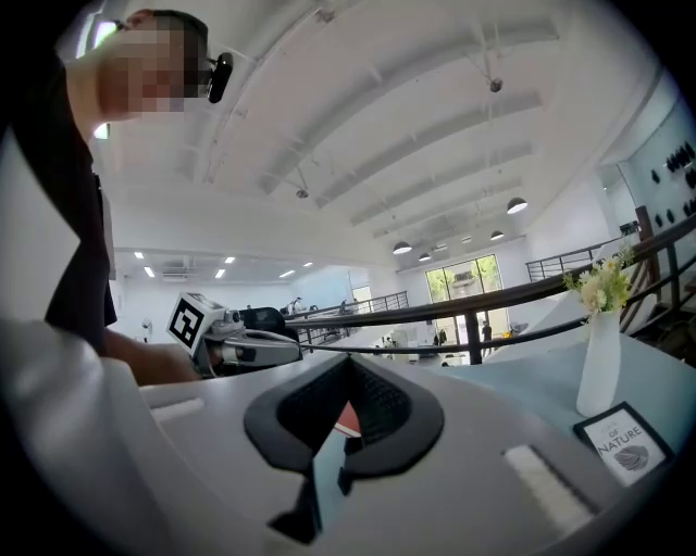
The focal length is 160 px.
How far apart are the spot at (483, 188) and the spot at (476, 206) in real space, point to point (metres)? Leave out the unit.
0.83
Please determine whether the spot at (476, 206) is closer to the camera than the spot at (483, 188).
no
Depth of the spot at (324, 122) from the viewer (metres)? Leave out the unit.
1.98
Which of the two, the spot at (249, 317) or the spot at (289, 224), is further from the camera?
spot at (289, 224)
Depth to the spot at (270, 206), please. In metres, please. Leave out the unit.
3.43
how far away is the spot at (293, 206) from the camera in this shot
In metres, please. Leave out the unit.
3.81
